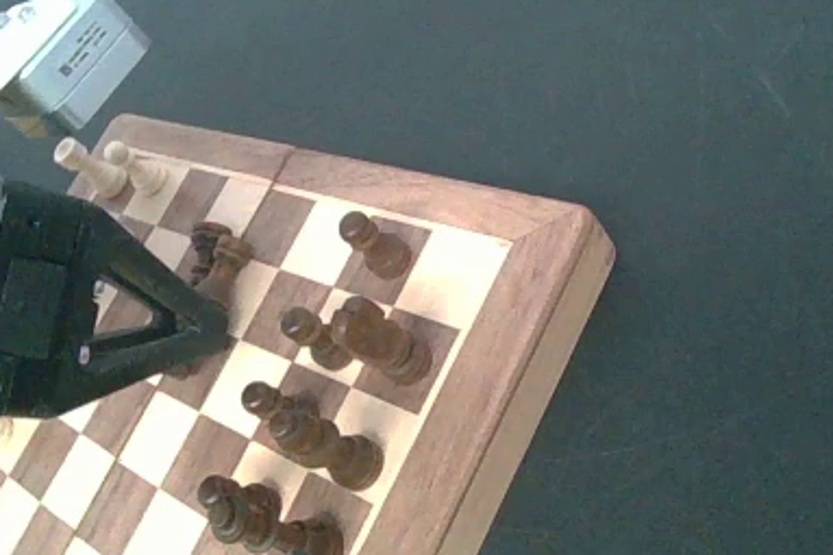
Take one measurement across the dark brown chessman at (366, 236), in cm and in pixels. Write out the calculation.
True size ≈ 2.9 cm
Edges: (345, 215), (404, 273)
Size in the image = √((404 − 345)² + (273 − 215)²) = 83 px
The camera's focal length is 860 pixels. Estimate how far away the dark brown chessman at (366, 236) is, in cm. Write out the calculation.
Distance = focal length × true size ÷ size in the image = 860 × 2.9 ÷ 83 = 30.0 cm
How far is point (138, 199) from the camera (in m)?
0.395
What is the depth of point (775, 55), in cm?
29.0
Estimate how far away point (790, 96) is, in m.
0.280
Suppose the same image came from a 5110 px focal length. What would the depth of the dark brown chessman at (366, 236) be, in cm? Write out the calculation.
Distance = focal length × true size ÷ size in the image = 5110 × 2.9 ÷ 83 = 178.5 cm
